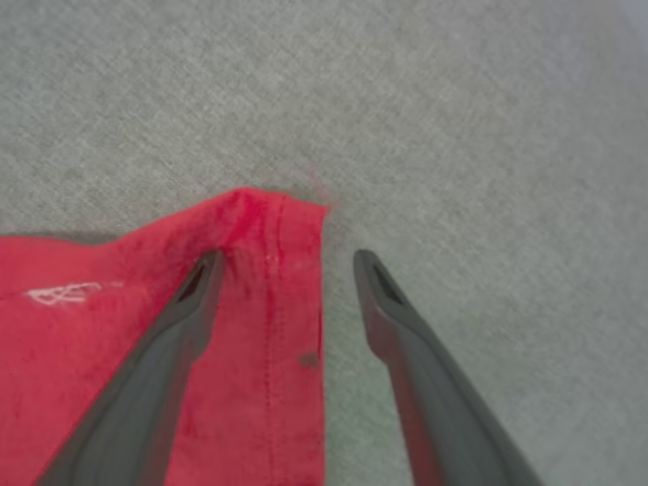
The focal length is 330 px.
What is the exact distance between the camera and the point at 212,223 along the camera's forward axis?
0.10 meters

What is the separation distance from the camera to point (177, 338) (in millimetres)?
65

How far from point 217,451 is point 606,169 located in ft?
0.64

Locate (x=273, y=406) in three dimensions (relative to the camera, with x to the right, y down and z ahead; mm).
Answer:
(-17, 56, 112)

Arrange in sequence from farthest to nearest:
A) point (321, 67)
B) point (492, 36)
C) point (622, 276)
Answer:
point (622, 276)
point (492, 36)
point (321, 67)

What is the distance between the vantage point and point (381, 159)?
0.391 feet

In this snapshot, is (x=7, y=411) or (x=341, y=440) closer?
(x=7, y=411)

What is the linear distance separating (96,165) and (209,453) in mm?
102

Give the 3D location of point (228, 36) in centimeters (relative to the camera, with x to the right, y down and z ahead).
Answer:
(-3.1, -6.7, 10.2)

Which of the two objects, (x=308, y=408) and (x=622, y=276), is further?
(x=622, y=276)

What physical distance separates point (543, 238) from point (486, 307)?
3.8 cm

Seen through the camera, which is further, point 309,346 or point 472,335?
point 472,335

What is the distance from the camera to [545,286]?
145 mm

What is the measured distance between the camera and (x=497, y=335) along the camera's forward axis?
139 millimetres

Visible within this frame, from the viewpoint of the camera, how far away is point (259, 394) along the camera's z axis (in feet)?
0.36

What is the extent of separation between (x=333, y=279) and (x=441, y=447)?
6.5 cm

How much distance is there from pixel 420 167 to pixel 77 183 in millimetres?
114

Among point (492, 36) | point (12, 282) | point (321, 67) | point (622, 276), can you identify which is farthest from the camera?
point (622, 276)

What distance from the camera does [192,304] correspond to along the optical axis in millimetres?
74

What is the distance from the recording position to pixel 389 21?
0.391 feet

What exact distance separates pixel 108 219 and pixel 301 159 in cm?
6.4

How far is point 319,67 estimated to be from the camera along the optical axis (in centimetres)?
11.1

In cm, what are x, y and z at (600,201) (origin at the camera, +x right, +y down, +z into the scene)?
(12.0, -1.8, 15.4)
